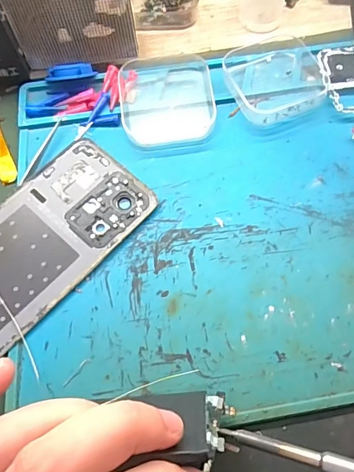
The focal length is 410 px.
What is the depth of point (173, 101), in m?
0.27
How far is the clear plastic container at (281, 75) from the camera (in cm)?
29.1
